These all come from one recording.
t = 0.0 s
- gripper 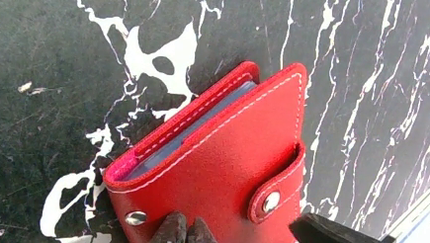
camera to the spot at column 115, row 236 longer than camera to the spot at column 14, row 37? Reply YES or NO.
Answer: YES.
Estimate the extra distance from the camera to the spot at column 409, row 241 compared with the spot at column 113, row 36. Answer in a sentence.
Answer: Relative to the camera, the spot at column 409, row 241 is deeper than the spot at column 113, row 36 by 471 millimetres.
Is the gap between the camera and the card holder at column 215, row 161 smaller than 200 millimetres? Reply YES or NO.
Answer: YES.
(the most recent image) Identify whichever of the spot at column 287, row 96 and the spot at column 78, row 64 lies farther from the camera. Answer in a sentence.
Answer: Depth comparison of the spot at column 287, row 96 and the spot at column 78, row 64: the farther is the spot at column 287, row 96.
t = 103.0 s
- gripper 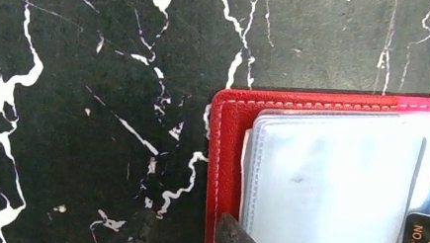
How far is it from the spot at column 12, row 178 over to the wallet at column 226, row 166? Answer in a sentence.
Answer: The wallet at column 226, row 166 lies at a distance from the spot at column 12, row 178 of about 76 millimetres.
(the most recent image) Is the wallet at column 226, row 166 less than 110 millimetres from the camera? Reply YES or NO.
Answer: NO.
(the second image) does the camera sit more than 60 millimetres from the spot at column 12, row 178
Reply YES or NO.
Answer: YES.
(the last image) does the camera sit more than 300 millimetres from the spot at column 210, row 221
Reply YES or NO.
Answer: NO.
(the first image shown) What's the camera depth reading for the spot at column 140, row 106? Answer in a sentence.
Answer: The range from the camera to the spot at column 140, row 106 is 127 millimetres.
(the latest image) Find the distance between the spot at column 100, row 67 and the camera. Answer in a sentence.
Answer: Relative to the camera, the spot at column 100, row 67 sits at a depth of 134 millimetres.
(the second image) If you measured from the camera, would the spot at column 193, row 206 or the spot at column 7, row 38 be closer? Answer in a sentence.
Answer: Comparing the spot at column 193, row 206 and the spot at column 7, row 38, the smaller distance from the camera belongs to the spot at column 7, row 38.
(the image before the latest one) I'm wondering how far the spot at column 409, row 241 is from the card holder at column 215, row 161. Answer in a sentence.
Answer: Going straight from the card holder at column 215, row 161 to the spot at column 409, row 241 covers 538 millimetres.
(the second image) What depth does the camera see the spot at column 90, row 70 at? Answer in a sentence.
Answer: The distance from the camera to the spot at column 90, row 70 is 134 millimetres.
